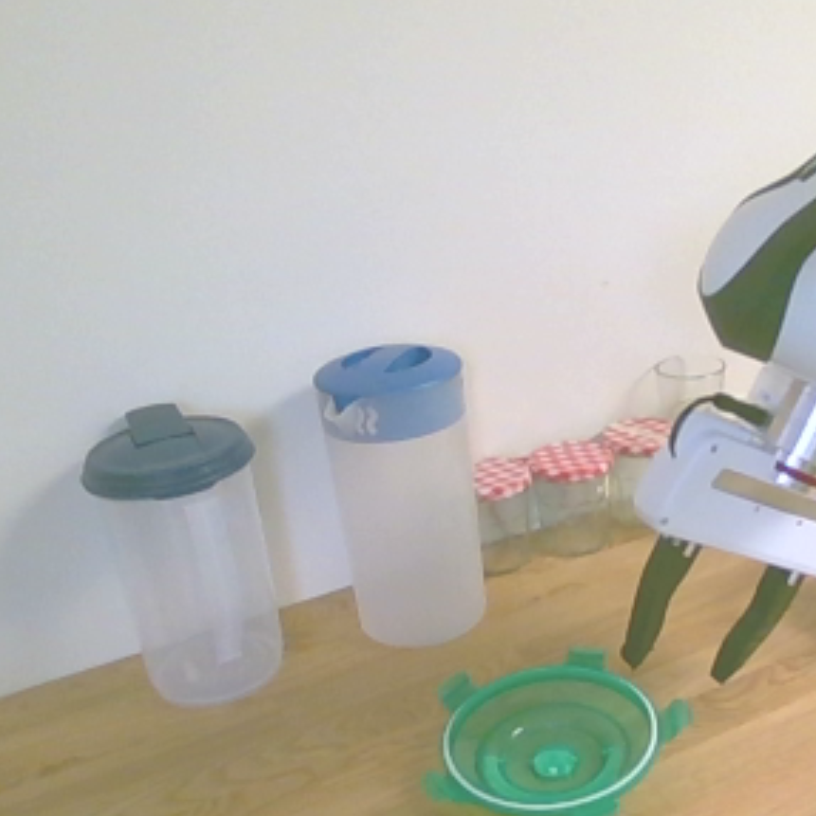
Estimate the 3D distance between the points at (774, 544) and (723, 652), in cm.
10.4
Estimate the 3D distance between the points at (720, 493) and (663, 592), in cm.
8.0
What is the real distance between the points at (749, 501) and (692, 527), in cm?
4.6
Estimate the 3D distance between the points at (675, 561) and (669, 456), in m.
0.07
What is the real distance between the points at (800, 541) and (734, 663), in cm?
10.5
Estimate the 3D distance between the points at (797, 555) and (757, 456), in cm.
9.7
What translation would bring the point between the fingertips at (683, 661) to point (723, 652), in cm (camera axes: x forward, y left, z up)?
2.6, -3.2, 0.2
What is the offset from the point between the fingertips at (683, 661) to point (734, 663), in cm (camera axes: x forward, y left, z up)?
1.5, -3.9, -0.5
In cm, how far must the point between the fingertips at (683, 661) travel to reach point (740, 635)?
4.9
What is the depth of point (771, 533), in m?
0.77
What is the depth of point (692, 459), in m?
0.71
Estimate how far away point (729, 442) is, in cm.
72.1
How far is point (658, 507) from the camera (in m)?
0.72
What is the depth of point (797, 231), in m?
0.58
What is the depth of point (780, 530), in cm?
77.6
